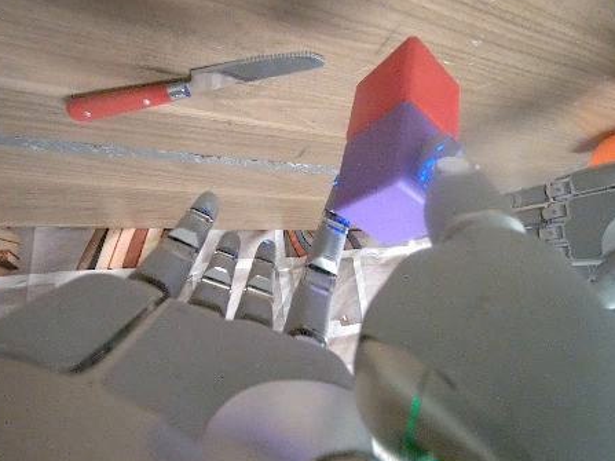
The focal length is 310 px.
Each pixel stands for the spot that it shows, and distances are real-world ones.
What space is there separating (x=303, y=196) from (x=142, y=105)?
0.28 meters

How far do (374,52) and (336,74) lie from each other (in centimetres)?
3.3

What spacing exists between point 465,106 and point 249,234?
1.400 feet

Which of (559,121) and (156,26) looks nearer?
(156,26)

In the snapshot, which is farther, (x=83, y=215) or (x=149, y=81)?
(x=83, y=215)

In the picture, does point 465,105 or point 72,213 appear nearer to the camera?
point 465,105

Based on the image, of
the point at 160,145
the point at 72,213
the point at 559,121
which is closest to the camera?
the point at 160,145

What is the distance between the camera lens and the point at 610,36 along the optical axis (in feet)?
0.88

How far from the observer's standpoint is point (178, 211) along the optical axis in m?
0.49

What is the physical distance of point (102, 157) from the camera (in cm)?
32.4

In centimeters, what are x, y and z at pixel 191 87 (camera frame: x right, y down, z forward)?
(-9.2, -10.4, 24.5)

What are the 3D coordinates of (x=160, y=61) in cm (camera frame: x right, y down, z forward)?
(-10.8, -11.3, 22.5)

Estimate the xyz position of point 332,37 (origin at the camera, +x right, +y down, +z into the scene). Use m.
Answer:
(0.017, -0.128, 0.230)

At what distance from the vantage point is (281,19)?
211mm

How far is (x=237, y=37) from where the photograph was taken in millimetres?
218

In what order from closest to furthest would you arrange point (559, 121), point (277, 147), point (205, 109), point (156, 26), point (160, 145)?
point (156, 26) → point (205, 109) → point (160, 145) → point (277, 147) → point (559, 121)

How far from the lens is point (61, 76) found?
225 millimetres

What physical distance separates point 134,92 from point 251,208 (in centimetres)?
28.5

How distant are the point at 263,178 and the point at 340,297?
0.32 meters

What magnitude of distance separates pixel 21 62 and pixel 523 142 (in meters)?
0.53

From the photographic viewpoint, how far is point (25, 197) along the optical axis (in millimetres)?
379

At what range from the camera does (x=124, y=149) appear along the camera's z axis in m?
0.32

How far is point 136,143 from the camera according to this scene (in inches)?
12.19
